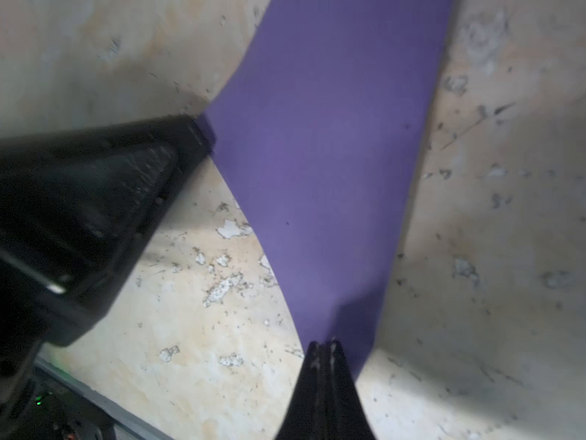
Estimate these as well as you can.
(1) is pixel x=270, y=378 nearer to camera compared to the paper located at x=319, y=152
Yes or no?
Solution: no
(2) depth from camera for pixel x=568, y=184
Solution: Roughly 6.0cm from the viewpoint.
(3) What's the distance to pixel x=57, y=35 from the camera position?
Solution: Looks like 16.6cm.
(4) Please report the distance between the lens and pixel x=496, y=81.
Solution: The depth is 6.4cm.
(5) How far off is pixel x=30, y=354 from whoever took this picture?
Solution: That's 8.9cm.
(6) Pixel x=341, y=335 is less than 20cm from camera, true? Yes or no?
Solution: yes
